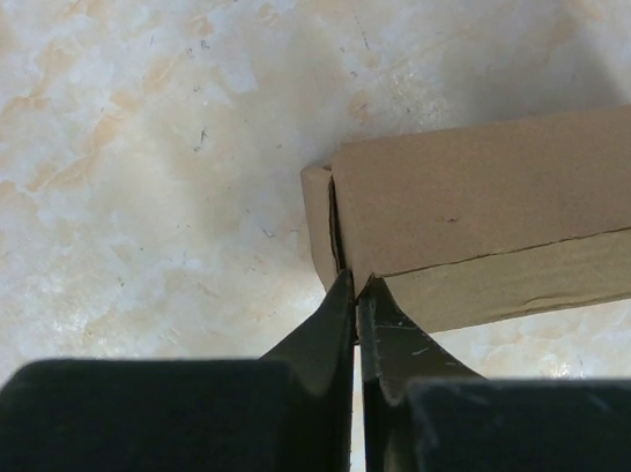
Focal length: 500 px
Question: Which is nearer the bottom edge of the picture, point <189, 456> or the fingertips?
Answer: point <189, 456>

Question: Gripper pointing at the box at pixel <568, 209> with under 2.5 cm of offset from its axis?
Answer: no

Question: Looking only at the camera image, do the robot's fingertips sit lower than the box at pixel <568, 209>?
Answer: yes

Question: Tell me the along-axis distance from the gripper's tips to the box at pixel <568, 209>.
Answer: 11 mm

